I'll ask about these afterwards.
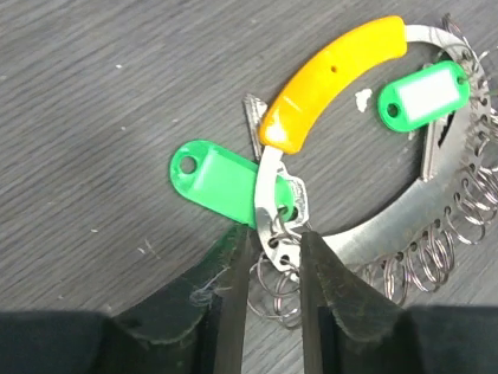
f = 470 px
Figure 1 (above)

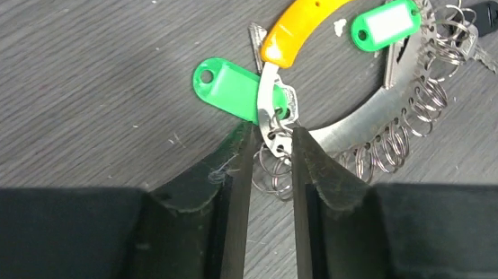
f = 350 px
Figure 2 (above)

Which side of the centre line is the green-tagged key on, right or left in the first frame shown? Right.
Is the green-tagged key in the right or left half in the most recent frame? Right.
